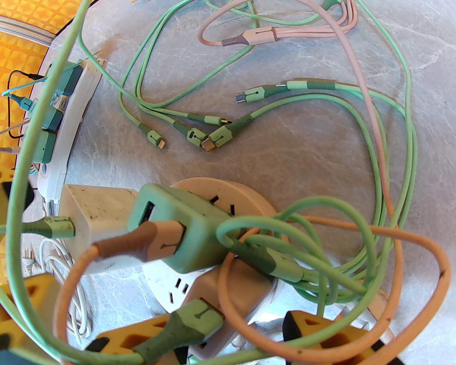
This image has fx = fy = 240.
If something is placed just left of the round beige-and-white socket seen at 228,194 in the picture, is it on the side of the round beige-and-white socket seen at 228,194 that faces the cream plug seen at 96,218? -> yes
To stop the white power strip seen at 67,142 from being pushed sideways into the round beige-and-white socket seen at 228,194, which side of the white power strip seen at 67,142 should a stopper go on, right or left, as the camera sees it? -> right
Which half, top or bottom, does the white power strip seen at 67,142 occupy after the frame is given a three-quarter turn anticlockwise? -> top
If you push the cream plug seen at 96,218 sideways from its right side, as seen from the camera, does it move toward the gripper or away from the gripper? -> away from the gripper
